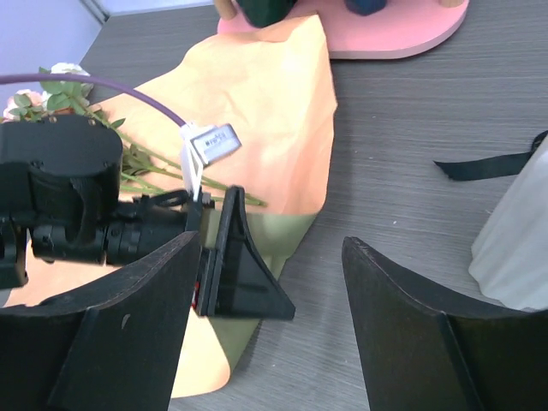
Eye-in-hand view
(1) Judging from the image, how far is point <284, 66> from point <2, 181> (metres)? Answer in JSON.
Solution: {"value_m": 0.374}
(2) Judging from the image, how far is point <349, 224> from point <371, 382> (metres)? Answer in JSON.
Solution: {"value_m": 0.291}
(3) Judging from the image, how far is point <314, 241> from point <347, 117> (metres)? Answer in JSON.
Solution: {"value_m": 0.180}
